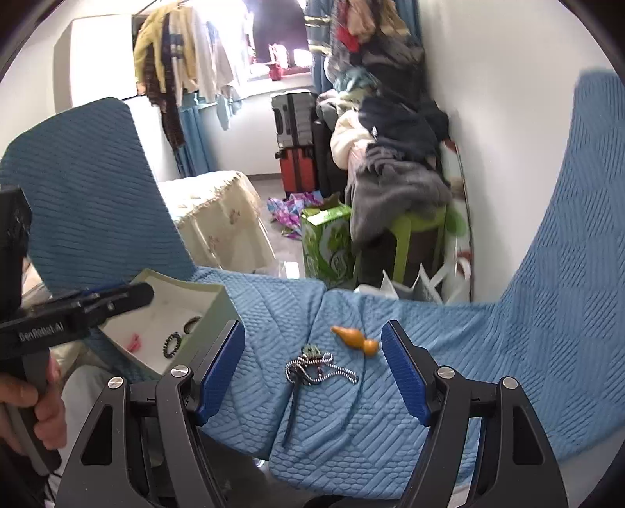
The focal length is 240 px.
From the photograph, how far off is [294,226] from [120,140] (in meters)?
1.124

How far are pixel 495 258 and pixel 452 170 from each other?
40.1 centimetres

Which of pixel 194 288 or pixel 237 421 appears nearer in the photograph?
pixel 237 421

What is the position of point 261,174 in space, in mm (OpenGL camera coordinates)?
(-508, 900, -2359)

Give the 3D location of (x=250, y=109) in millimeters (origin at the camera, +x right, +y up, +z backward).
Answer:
(-560, 1433, -1895)

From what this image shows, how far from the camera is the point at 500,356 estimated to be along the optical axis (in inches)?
11.83

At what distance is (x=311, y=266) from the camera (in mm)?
982

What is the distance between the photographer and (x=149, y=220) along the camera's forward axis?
44.8 cm

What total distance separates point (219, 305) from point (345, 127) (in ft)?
3.789

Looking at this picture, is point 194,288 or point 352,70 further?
point 352,70

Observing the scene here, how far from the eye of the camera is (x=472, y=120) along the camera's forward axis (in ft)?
1.918

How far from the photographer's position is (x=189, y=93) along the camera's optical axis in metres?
1.111

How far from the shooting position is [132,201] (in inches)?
15.74

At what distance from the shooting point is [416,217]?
0.641 metres

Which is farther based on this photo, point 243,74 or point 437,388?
point 243,74

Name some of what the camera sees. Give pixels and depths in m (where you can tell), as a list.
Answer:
- orange gourd-shaped pendant [356, 338]: 0.363 m
- open pale box [219, 313]: 0.353 m
- green stool [402, 246]: 0.699 m
- blue quilted cushion [391, 391]: 0.306 m
- cloth-covered table [219, 215]: 0.742 m
- black-and-white beaded cord [318, 369]

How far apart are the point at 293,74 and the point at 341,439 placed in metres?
2.232

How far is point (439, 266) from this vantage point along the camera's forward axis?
784mm
